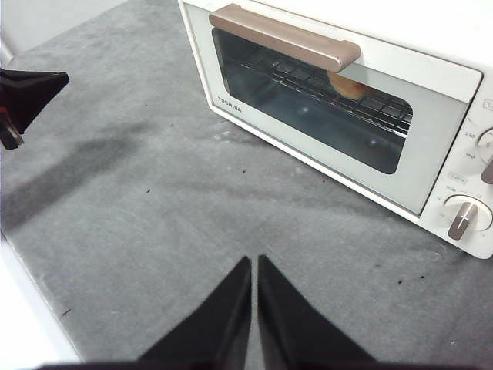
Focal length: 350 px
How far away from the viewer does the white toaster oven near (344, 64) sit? Its depth is about 9.7in.
